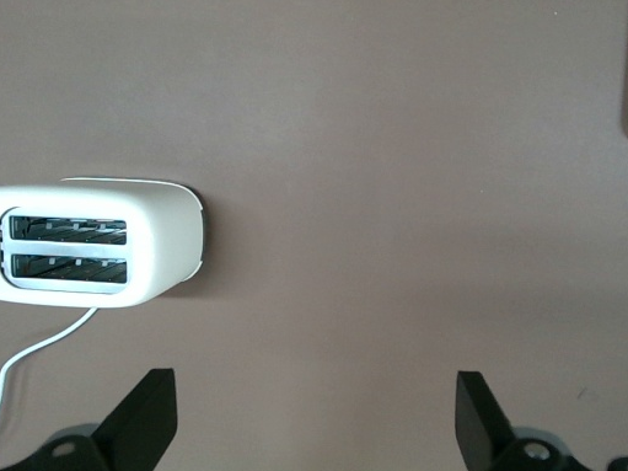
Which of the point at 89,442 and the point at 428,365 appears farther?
the point at 428,365

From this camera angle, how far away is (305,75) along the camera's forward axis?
62.0 centimetres

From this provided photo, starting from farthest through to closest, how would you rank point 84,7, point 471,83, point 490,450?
point 84,7
point 471,83
point 490,450

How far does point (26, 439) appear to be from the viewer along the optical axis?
0.736 meters

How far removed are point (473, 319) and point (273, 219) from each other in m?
0.306

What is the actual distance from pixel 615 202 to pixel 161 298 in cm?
63.1

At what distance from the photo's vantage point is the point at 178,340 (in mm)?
690

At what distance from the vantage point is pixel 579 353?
634 mm

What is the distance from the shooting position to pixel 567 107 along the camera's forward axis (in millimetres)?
591

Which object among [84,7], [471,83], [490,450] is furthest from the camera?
[84,7]

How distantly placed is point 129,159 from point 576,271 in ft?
2.050

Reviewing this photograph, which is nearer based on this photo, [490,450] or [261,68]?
[490,450]

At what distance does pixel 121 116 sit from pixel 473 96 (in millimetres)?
471

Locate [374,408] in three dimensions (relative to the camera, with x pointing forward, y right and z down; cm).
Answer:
(67.5, 8.6, 24.4)

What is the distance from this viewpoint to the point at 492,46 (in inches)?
23.23

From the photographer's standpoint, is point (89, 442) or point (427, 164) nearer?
point (89, 442)

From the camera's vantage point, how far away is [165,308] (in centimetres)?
68.6

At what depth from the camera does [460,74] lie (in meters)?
0.599

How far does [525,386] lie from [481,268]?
18.0 cm

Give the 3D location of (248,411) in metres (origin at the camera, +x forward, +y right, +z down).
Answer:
(0.695, -0.092, 0.251)

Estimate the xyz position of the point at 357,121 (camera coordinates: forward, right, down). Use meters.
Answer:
(0.622, 0.057, -0.151)

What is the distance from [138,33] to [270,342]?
45.3 centimetres

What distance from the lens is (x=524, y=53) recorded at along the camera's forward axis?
0.587 m
